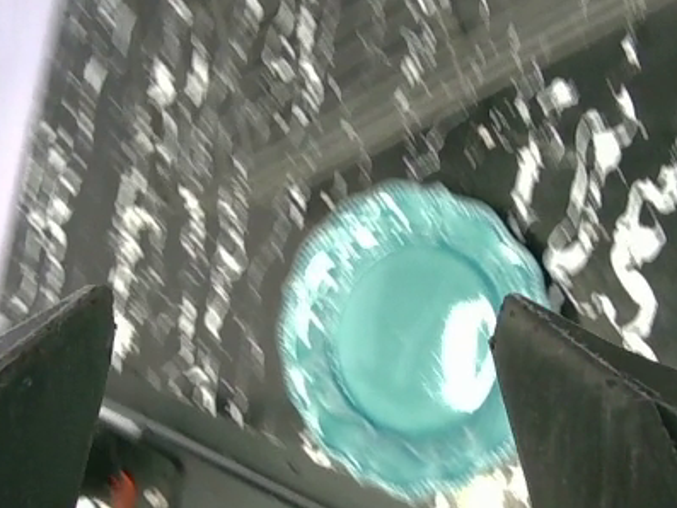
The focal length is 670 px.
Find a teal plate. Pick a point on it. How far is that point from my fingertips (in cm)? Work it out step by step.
Where the fingertips would meet: pixel (297, 309), depth ≈ 14.9 cm
Teal plate: pixel (398, 283), depth ≈ 47.7 cm
Forward = object depth − fingertip depth = 47.7 − 14.9 = 32.8 cm
Right of the fingertips ≈ 6.8 cm
Down from the fingertips ≈ 2.5 cm
Straight-line distance = √(forward² + right² + down²) = √(32.8² + 6.8² + 2.5²) = 33.6 cm
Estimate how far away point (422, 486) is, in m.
0.426
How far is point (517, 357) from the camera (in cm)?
13.4
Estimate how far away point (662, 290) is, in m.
0.381
